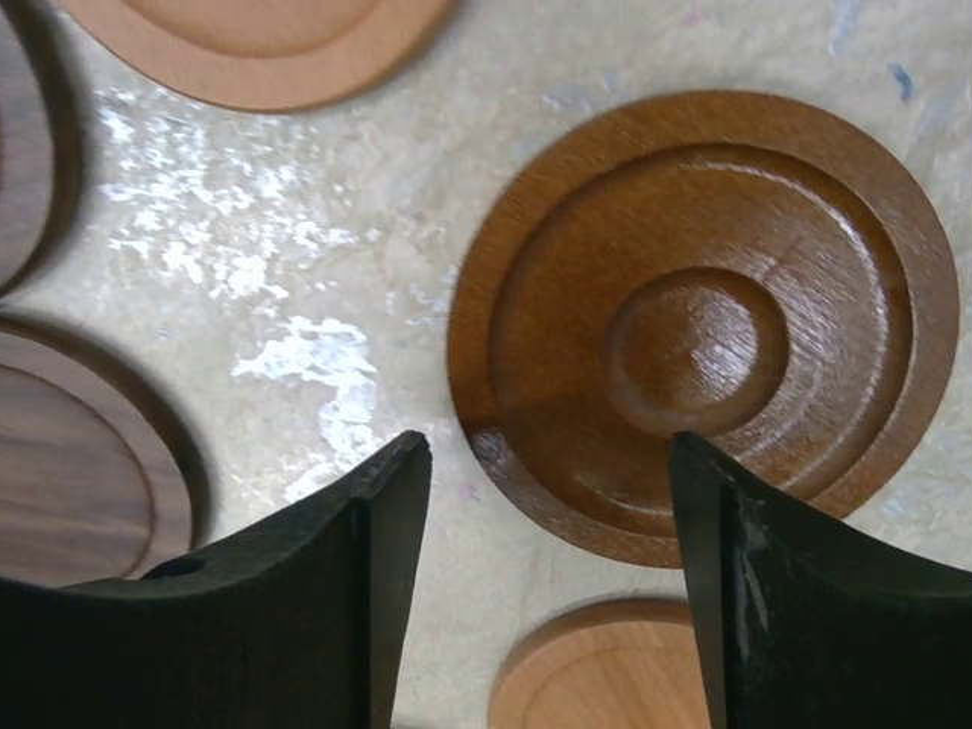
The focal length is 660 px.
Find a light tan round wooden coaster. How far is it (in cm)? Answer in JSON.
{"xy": [603, 669], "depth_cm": 18.7}
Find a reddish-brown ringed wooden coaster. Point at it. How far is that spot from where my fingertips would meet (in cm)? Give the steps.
Where the fingertips would meet: at (549, 442), depth ≈ 15.0 cm
Reddish-brown ringed wooden coaster: at (706, 289), depth ≈ 14.2 cm
Forward = object depth − fingertip depth = 14.2 − 15.0 = -0.8 cm
Right of the fingertips ≈ 3.4 cm
Down from the fingertips ≈ -3.4 cm
Straight-line distance = √(forward² + right² + down²) = √((-0.8)² + 3.4² + (-3.4)²) = 4.9 cm
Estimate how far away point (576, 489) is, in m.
0.161
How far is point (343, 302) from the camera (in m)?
0.151
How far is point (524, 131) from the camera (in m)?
0.135
